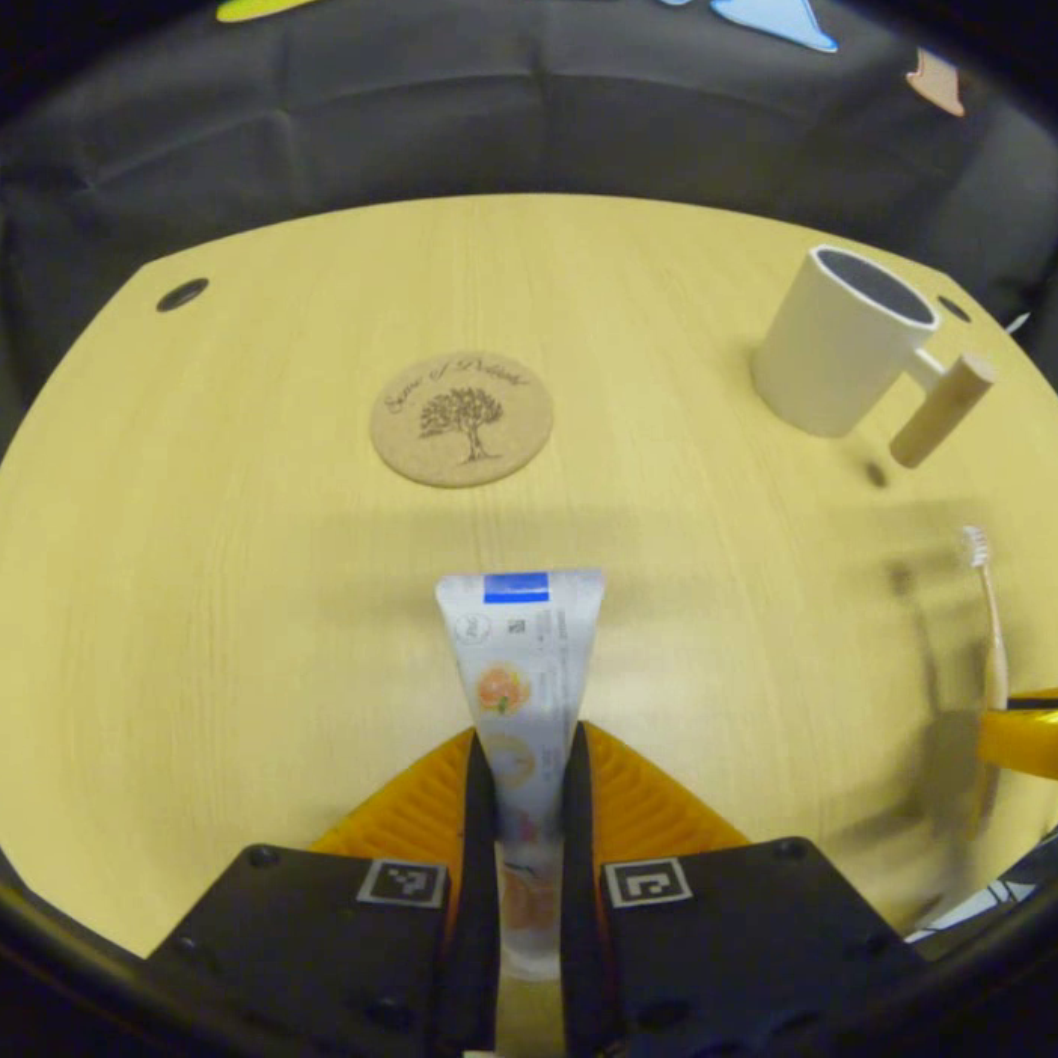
Suppose the white toothpaste tube and the white cup were aligned directly in front of the lens, one behind the other. Which would be hidden, the white toothpaste tube or the white cup?
the white cup
Imagine looking back at the camera from the far side of the scene. Would the white toothpaste tube be on your right or left compared to the white cup?
right
Which object has less sideways clearance from the picture's left border, the white cup or the white toothpaste tube?
the white toothpaste tube
If you set aside whichever of the white cup and the white toothpaste tube is farther from the camera, is the white cup what remains?
no
